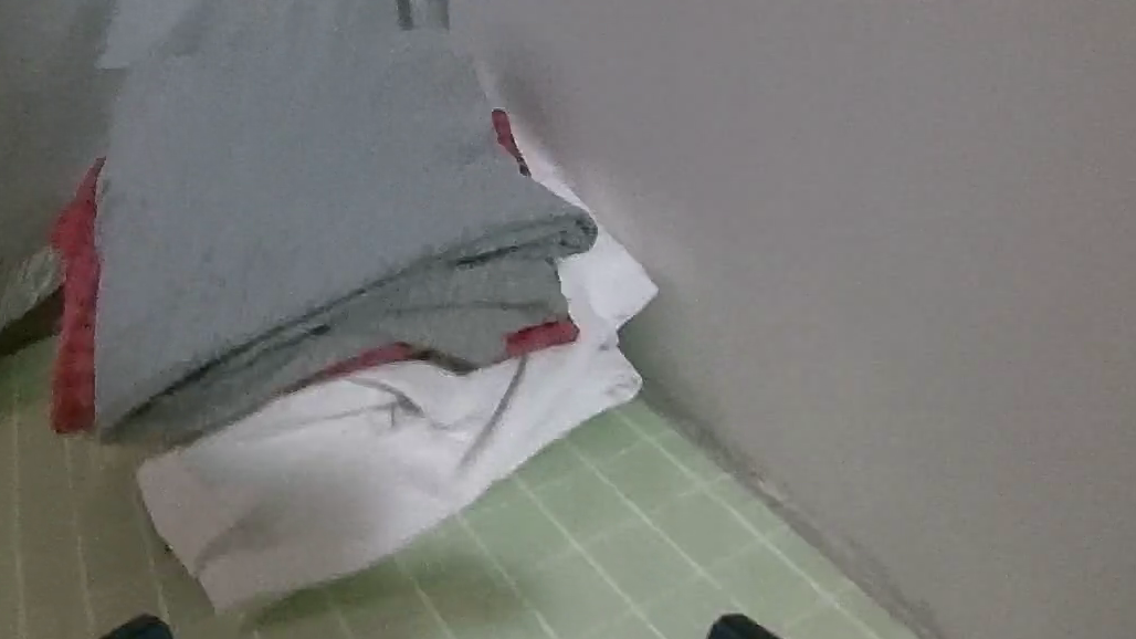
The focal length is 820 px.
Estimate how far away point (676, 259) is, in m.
0.380
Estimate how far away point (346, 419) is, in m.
0.344
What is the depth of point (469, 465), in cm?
33.7
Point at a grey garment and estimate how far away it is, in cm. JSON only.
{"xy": [297, 212], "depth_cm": 32.7}
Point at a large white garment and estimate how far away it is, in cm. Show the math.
Pixel: (340, 472)
Endpoints: (177, 554), (618, 330)
Size in pixels = √((618 − 177)² + (554 − 330)²) = 495 px
True size ≈ 22.4 cm
Depth = focal length × true size ÷ size in pixels = 820 × 22.4 ÷ 495 = 37.1 cm
